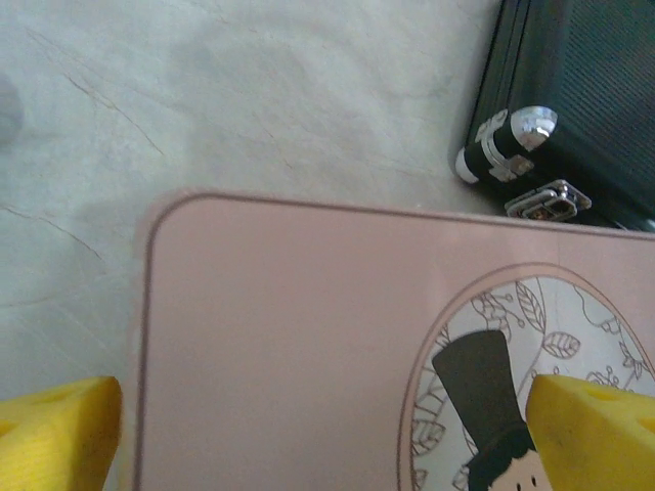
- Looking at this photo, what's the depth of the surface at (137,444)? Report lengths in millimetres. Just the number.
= 76
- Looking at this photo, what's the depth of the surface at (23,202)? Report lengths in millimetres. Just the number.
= 155
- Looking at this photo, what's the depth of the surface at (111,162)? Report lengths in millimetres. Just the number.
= 173
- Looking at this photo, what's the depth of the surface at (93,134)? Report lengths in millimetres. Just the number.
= 173
